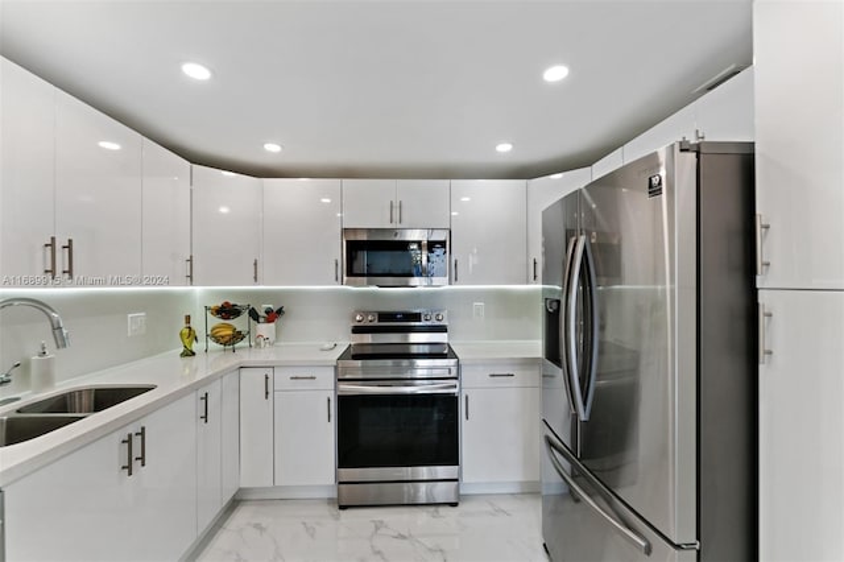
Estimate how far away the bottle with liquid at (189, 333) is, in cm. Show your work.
Edge pixels: (187, 314), (189, 356)
Actual span ~ 28.2 cm
Span in the image = sqrt((189 - 187)**2 + (356 - 314)**2) = 42 px
Focal length ~ 360 px
Distance from the camera = focal length * actual span / span in the image = 360 * 28.2 / 42 = 241.7 cm
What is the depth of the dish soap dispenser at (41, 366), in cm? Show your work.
Edge pixels: (42, 341), (42, 391)
Actual span ~ 21.8 cm
Span in the image = 391 - 341 = 50 px
Distance from the camera = focal length * actual span / span in the image = 360 * 21.8 / 50 = 157.0 cm
